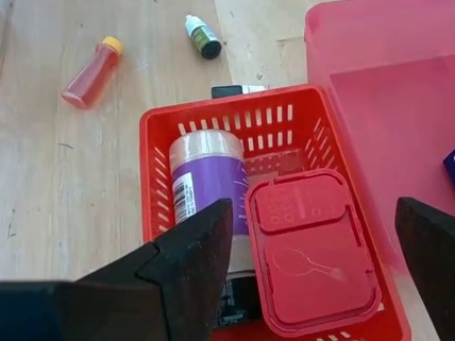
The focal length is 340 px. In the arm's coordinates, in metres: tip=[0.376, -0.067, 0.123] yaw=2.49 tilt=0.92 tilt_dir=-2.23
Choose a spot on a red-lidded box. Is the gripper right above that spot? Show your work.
Red-lidded box: at (317, 282)
Spot straight below the gripper: (304, 247)
Error right in the image ≈ 0.005 m
Error up in the image ≈ -0.014 m
Image right, in the arm's axes = (cos(yaw), sin(yaw)) = (cos(2.49), sin(2.49)) = (-0.795, 0.606)
Image up, in the arm's axes = (-sin(yaw), cos(yaw)) = (-0.606, -0.795)
Move = error right × image right + error up × image up = 0.005 × (-0.795, 0.606) + (-0.014) × (-0.606, -0.795) = (0.005, 0.014) m
Target = tip + move = (0.376, -0.067) + (0.005, 0.014) = (0.381, -0.053) m
Length of the move = √(0.005² + 0.014²) = 0.015 m
Lined up (within 0.02 m)? 0.015 < 0.02, so yes
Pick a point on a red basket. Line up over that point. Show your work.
Red basket: at (280, 119)
Spot straight below the gripper: (304, 247)
Error right in the image ≈ -0.009 m
Error up in the image ≈ 0.098 m
Image right, in the arm's axes = (cos(yaw), sin(yaw)) = (cos(2.49), sin(2.49)) = (-0.795, 0.606)
Image up, in the arm's axes = (-sin(yaw), cos(yaw)) = (-0.606, -0.795)
Move = error right × image right + error up × image up = -0.009 × (-0.795, 0.606) + 0.098 × (-0.606, -0.795) = (-0.052, -0.083) m
Target = tip + move = (0.376, -0.067) + (-0.052, -0.083) = (0.324, -0.150) m
Length of the move = √((-0.052)² + (-0.083)²) = 0.098 m
Lined up already (within 0.02 m)? 0.098 ≥ 0.02, so no
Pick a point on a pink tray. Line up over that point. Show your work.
Pink tray: at (400, 46)
Spot straight below the gripper: (304, 247)
Error right in the image ≈ 0.092 m
Error up in the image ≈ 0.188 m
Image right, in the arm's axes = (cos(yaw), sin(yaw)) = (cos(2.49), sin(2.49)) = (-0.795, 0.606)
Image up, in the arm's axes = (-sin(yaw), cos(yaw)) = (-0.606, -0.795)
Move = error right × image right + error up × image up = 0.092 × (-0.795, 0.606) + 0.188 × (-0.606, -0.795) = (-0.187, -0.094) m
Target = tip + move = (0.376, -0.067) + (-0.187, -0.094) = (0.189, -0.161) m
Length of the move = √((-0.187)² + (-0.094)²) = 0.209 m
Lined up already (within 0.02 m)? 0.209 ≥ 0.02, so no
